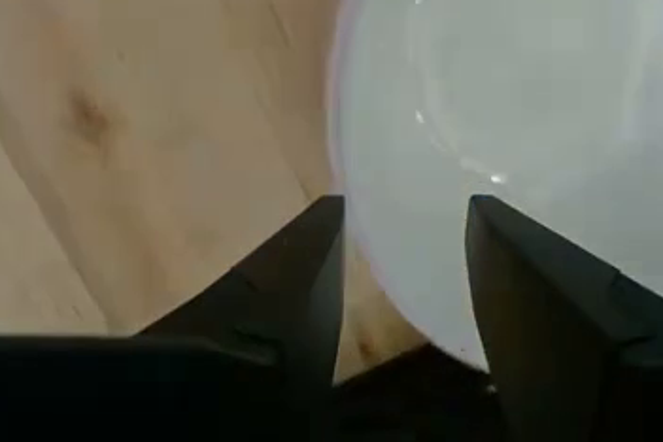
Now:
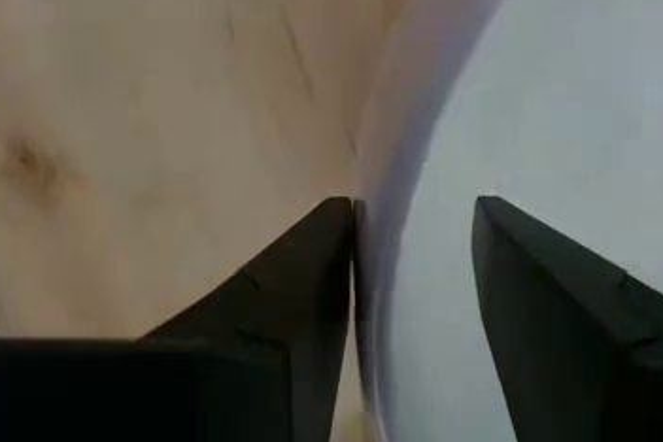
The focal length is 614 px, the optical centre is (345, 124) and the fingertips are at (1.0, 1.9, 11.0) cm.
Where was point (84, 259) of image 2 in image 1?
[131, 190]
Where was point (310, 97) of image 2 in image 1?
[287, 47]
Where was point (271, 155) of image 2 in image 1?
[262, 99]
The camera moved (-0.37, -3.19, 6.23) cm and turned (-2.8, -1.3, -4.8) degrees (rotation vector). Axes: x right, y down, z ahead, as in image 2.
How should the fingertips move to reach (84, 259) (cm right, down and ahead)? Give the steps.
Same point in image 1: (131, 190)
Lens distortion: small
Corrected for the turn = (131, 190) rotated by (2.8, 1.3, 4.8) degrees = (144, 142)
Parallax in y = 142 − 259 = -117 px
Pixels from centre = 142 − 124 = 18 px
Depth = (focal length × move down − pixels from centre × move ahead) ÷ parallax = (614 × (-3.19) − 18 × 6.23) ÷ (-117) = (-1958.66 − 112.14) ÷ (-117) = -2070.8 ÷ (-117) = 17.7 cm
Right of the camera = (x − centre x) × depth ÷ focal length = (84 − 345) × 17.7 ÷ 614 = -7.5 cm
Down from the camera = (y − centre y) × depth ÷ focal length = (259 − 124) × 17.7 ÷ 614 = 3.9 cm
From the fingertips = (right, down, depth) − fingertips = (-7.5, 3.9, 17.7) − (1.0, 1.9, 11.0) = (-8.5, 2.0, 6.7) cm
Would closing now pinch that exact spot? no
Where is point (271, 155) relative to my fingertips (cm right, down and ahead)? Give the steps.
Same point in image 1: (262, 99)
Lens distortion: small
Corrected for the turn = (262, 99) rotated by (2.8, 1.3, 4.8) degrees = (280, 63)
Parallax in y = 63 − 155 = -92 px
Pixels from centre = 63 − 124 = -61 px
Depth = (focal length × move down − pixels from centre × move ahead) ÷ parallax = (614 × (-3.19) − (-61) × 6.23) ÷ (-92) = (-1958.66 − (-380.03)) ÷ (-92) = -1578.63 ÷ (-92) = 17.2 cm
Right of the camera = (x − centre x) × depth ÷ focal length = (271 − 345) × 17.2 ÷ 614 = -2.1 cm
Down from the camera = (y − centre y) × depth ÷ focal length = (155 − 124) × 17.2 ÷ 614 = 0.9 cm
From the fingertips = (right, down, depth) − fingertips = (-2.1, 0.9, 17.2) − (1.0, 1.9, 11.0) = (-3.1, -1.0, 6.2) cm
Would closing now pinch that exact spot? no
